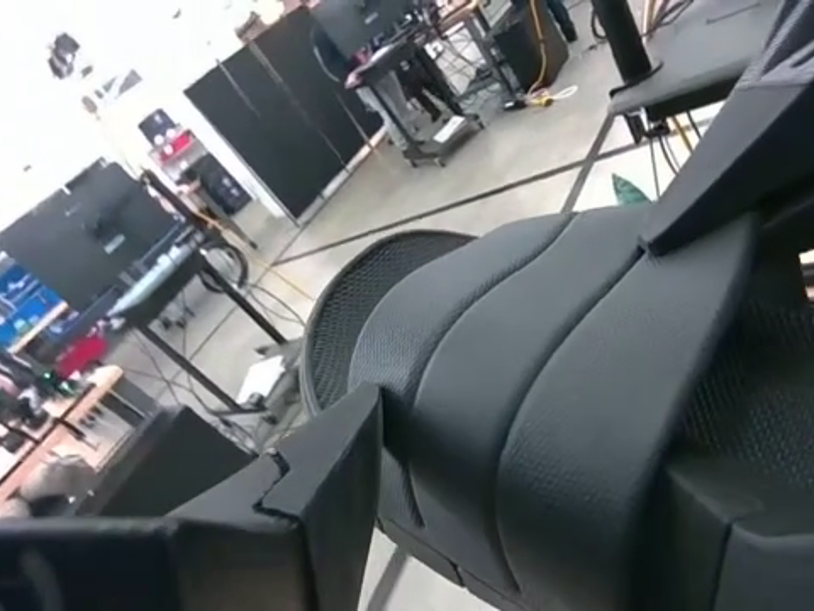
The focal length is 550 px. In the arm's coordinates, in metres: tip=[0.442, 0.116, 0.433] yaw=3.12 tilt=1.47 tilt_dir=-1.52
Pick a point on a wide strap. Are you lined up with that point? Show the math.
Wide strap: pixel (560, 374)
Spot straight below the gripper: (478, 406)
Gap right in the image ≈ 0.018 m
Gap up in the image ≈ -0.017 m, ignoring height (the point only appears above the landing spot because of the viewpoint)
Image right, in the arm's axes = (cos(yaw), sin(yaw)) = (cos(3.12), sin(3.12)) = (-1.000, 0.022)
Image up, in the arm's axes = (-sin(yaw), cos(yaw)) = (-0.022, -1.000)
Move = gap right × image right + gap up × image up = 0.018 × (-1.000, 0.022) + (-0.017) × (-0.022, -1.000) = (-0.018, 0.017) m
New position = tip + move = (0.442, 0.116) + (-0.018, 0.017) = (0.424, 0.133) m
Distance to move = √((-0.018)² + 0.017²) = 0.025 m
Lined up (within 0.02 m)? 0.025 ≥ 0.02, so no
